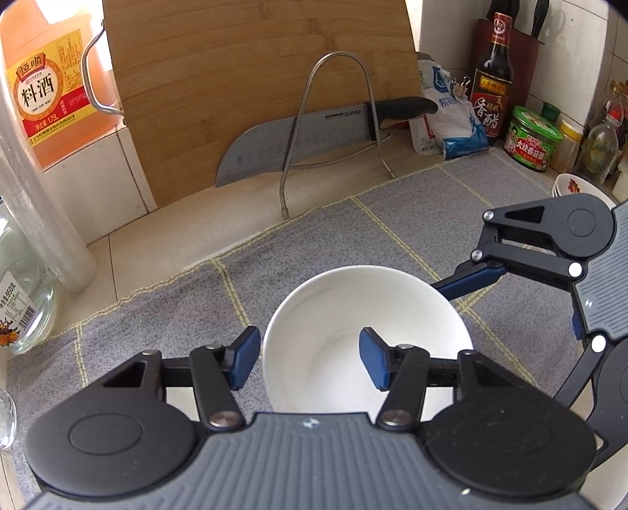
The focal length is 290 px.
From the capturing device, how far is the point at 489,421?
1.96 inches

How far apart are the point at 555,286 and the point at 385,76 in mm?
293

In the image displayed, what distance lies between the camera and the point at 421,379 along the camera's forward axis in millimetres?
79

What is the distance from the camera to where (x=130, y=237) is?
0.894 feet

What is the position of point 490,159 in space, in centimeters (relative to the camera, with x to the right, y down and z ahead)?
(28.1, -16.5, 37.6)

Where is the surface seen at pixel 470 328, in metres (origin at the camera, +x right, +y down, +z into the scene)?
(0.124, 0.050, 0.200)

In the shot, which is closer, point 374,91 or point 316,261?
point 316,261

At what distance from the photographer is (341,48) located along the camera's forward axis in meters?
0.242

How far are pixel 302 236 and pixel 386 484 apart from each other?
23.6cm

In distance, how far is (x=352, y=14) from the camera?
22.9 centimetres

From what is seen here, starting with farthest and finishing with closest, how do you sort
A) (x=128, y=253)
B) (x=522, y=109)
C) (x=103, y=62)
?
(x=522, y=109)
(x=128, y=253)
(x=103, y=62)

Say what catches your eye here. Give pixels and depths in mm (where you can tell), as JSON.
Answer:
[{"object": "bamboo cutting board", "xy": [255, 79], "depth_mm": 211}, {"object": "cleaver", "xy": [325, 136], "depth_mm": 268}, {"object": "white bowl", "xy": [353, 314], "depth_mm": 180}, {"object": "wire rack", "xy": [299, 118]}, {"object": "flower-patterned bowl", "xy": [569, 184]}, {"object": "grey checked mat", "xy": [157, 314], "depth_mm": 208}]

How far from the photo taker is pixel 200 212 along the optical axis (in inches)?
11.52

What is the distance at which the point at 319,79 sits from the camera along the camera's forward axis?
0.790ft

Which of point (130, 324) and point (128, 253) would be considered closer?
point (130, 324)

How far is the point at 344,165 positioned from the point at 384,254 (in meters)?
0.149

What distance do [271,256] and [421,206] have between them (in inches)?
6.59

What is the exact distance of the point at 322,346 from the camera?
6.84 inches
